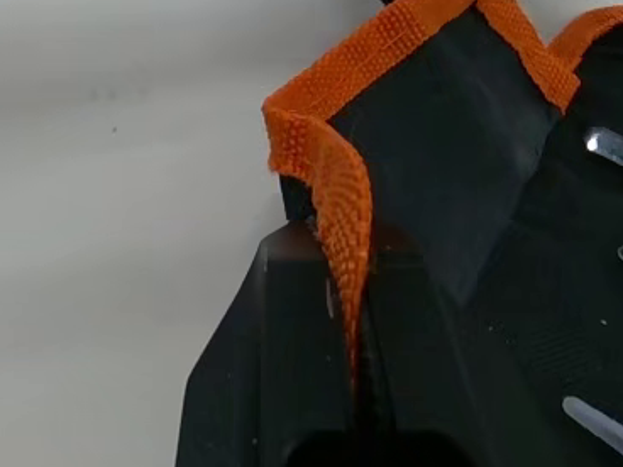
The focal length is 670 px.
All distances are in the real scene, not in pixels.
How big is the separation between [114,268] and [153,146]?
35 mm

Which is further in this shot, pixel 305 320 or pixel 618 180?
pixel 618 180

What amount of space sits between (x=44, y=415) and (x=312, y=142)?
6.9 cm

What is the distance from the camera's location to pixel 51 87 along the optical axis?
0.164 m

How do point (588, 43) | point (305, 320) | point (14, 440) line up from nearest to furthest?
point (305, 320)
point (14, 440)
point (588, 43)

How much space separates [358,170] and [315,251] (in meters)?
0.014

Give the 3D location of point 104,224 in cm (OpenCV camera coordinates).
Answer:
(-4.6, -0.2, 14.4)

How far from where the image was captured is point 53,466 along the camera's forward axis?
11.4cm

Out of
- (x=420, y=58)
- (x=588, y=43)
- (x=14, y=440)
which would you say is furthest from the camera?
(x=588, y=43)

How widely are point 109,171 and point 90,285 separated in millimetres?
30

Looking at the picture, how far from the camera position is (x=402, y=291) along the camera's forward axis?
0.231 feet

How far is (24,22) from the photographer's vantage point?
176 millimetres

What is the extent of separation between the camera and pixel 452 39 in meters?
0.151

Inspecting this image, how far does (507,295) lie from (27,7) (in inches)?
5.85

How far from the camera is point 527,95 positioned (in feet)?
0.555

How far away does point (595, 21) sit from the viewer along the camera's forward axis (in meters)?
0.193

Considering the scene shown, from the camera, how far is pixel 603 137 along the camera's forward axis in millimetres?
172

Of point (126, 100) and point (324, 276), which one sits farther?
point (126, 100)

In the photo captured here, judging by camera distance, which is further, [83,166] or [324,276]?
[83,166]

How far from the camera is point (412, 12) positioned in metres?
0.141

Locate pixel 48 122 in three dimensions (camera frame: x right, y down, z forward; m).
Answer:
(-0.065, -0.027, 0.158)

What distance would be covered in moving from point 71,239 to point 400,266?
0.091m

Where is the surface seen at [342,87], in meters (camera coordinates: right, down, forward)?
(0.006, -0.029, 0.129)
